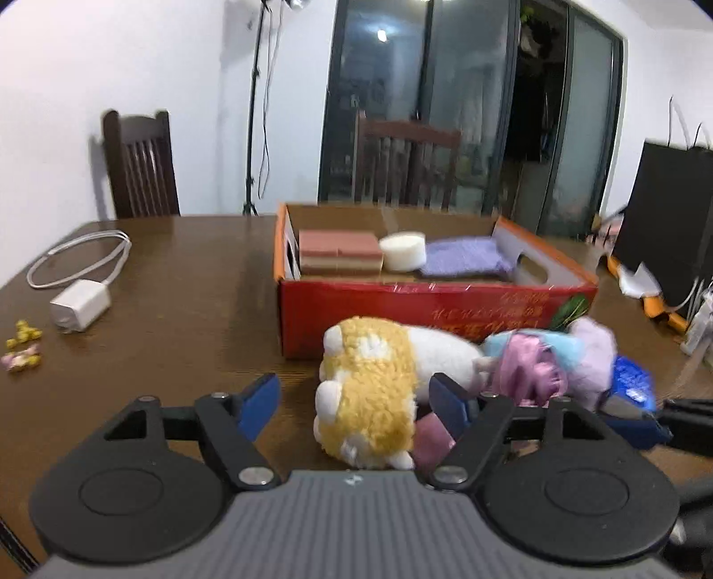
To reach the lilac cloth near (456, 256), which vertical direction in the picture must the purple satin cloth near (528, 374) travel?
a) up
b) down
a
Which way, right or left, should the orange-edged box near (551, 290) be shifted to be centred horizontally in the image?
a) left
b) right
a
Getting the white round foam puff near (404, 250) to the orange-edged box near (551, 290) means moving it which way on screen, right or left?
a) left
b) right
b
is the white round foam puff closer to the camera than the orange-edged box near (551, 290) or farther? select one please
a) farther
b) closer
a
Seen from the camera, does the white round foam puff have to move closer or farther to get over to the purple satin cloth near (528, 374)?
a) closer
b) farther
a
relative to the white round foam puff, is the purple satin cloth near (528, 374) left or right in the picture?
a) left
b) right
b
